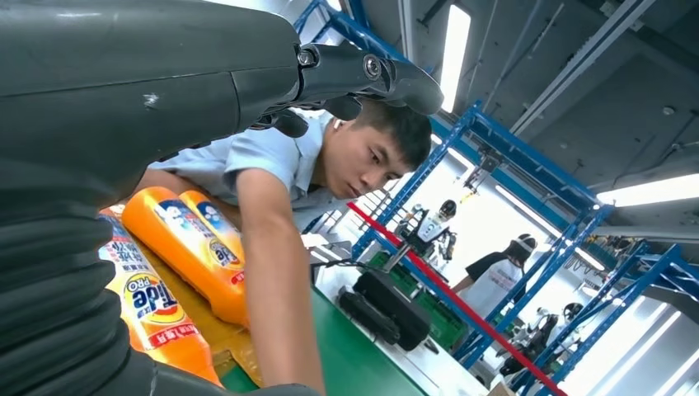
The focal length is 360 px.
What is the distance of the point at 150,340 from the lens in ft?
1.037
